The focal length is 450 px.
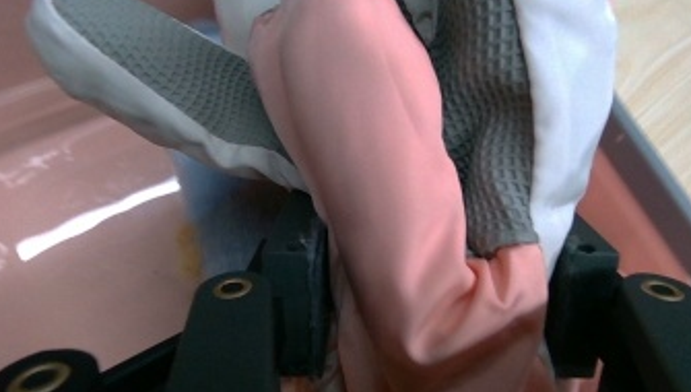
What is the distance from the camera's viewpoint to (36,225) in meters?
0.159

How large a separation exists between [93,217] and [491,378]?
0.482ft

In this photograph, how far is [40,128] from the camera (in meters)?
0.166

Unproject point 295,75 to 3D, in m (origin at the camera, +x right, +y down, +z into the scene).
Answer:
(-0.007, -0.019, 0.069)

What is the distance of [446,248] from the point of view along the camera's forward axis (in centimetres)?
6.9

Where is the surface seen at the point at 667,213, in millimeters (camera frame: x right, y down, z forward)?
(88, 5, 115)

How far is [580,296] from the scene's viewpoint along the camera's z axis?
0.073 m

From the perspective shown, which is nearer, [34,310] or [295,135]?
[295,135]

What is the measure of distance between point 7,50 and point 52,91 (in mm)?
21

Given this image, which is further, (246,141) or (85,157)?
(85,157)

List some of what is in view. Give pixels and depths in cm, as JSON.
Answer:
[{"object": "pink slipper", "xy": [397, 176], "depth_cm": 6.7}]

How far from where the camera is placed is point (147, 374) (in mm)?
67

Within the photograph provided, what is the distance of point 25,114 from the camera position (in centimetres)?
16.4

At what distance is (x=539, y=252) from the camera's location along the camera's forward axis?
2.82 inches

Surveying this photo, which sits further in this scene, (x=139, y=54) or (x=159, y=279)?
(x=159, y=279)

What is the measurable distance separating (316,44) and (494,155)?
33 millimetres

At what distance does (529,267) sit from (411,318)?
0.021m

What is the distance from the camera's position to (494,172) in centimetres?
7.2
